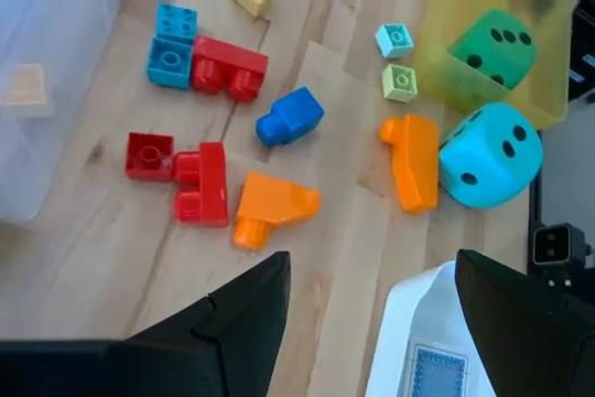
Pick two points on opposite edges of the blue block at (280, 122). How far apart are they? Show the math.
Real size ≈ 6.3 cm
Opposite edges: (258, 136), (317, 101)
Size in the image = √((317 - 258)² + (136 - 101)²) = 69 px
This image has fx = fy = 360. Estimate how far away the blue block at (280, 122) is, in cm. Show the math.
Distance = focal length · real size / size in the image = 360 · 6.3 / 69 = 32.9 cm
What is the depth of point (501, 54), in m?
0.375
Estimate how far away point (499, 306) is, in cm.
8.1
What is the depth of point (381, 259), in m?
0.347
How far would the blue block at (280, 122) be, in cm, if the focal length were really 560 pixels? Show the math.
Distance = focal length · real size / size in the image = 560 · 6.3 / 69 = 51.1 cm
